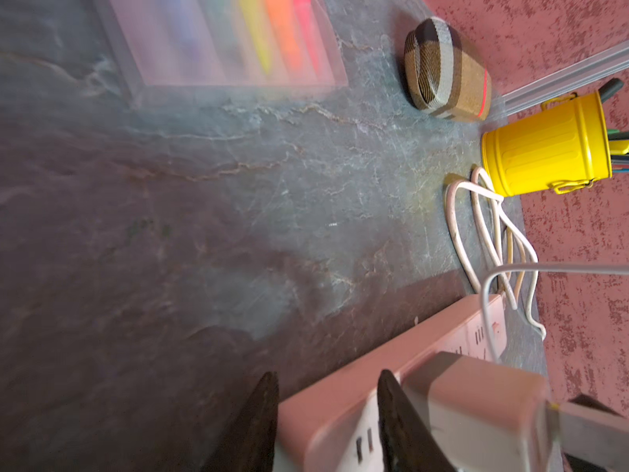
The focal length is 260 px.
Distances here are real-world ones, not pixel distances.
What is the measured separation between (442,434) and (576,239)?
613 mm

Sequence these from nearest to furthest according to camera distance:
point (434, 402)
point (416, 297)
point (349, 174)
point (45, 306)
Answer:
point (45, 306) → point (434, 402) → point (349, 174) → point (416, 297)

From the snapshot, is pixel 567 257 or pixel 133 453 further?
pixel 567 257

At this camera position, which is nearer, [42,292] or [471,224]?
[42,292]

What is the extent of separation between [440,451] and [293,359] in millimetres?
65

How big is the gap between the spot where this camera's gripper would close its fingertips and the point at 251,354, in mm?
30

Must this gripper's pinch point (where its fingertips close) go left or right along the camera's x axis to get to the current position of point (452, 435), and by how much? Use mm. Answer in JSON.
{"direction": "right", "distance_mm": 45}

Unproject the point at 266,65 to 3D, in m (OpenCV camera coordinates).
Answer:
(-0.019, -0.064, 0.106)

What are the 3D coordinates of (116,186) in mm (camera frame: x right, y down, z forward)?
(-58, -14, 81)

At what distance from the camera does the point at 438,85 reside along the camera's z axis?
0.20 metres

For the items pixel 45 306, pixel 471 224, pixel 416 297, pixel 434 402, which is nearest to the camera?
pixel 45 306

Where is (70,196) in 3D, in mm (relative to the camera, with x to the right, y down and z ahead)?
(-65, -10, 74)

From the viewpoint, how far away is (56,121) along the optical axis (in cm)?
7.4

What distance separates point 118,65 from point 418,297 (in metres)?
0.20

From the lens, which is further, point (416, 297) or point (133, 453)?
point (416, 297)

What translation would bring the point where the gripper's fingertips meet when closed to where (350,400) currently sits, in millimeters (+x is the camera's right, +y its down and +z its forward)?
(8, 6, 0)

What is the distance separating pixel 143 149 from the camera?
87 mm

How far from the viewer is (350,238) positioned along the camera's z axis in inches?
5.82

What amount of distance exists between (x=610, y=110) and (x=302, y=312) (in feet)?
2.23

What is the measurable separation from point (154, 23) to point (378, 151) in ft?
0.44

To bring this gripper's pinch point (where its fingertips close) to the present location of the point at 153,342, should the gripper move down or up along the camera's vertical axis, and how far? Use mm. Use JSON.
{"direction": "up", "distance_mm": 20}

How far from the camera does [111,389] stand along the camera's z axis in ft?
0.25

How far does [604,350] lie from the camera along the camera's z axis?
46.8 cm

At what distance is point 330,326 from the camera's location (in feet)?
0.42

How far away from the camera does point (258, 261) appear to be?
0.11 m

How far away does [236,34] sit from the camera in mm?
99

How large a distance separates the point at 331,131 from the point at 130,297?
11.6cm
